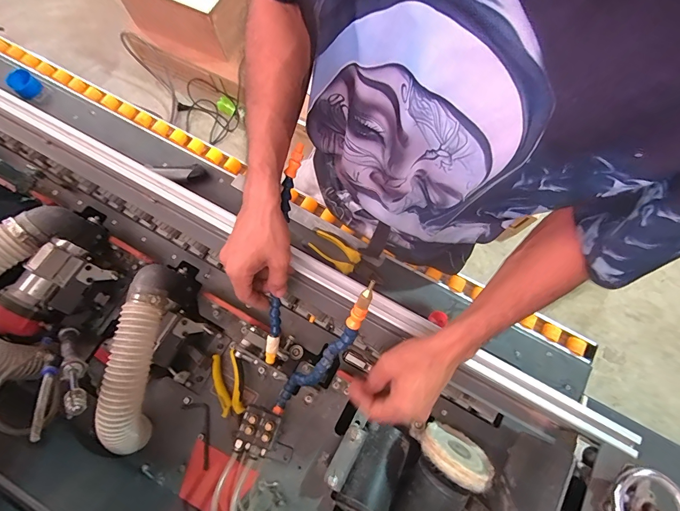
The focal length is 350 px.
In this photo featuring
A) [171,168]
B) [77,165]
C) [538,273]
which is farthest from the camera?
[171,168]

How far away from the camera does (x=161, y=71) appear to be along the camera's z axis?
1524 millimetres

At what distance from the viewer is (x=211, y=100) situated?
162.7cm

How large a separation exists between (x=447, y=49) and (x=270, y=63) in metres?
0.254

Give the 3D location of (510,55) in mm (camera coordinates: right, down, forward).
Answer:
(90, -106, 187)

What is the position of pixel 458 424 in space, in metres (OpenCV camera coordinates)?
(0.189, 0.268, 0.562)

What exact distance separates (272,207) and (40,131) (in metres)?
0.468

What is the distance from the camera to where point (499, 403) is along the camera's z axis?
0.510 meters

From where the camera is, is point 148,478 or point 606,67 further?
point 148,478

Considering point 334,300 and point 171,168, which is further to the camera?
point 171,168

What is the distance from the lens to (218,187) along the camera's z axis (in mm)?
692

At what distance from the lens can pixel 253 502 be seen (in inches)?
21.24

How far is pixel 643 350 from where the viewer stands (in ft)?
4.461

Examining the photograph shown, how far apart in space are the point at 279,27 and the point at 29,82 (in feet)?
2.219

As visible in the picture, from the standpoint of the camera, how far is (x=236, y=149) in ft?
5.236

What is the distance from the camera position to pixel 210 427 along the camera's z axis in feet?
1.869

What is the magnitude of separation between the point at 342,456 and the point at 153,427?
0.308 meters

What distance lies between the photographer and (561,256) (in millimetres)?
375

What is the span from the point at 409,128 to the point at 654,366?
169.4cm

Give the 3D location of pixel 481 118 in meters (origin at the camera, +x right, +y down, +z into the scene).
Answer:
(0.090, -0.087, 0.224)

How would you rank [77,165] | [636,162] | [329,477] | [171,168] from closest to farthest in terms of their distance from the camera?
[636,162] < [329,477] < [77,165] < [171,168]

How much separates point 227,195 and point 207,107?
44.96 inches

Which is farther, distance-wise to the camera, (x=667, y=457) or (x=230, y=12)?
(x=230, y=12)
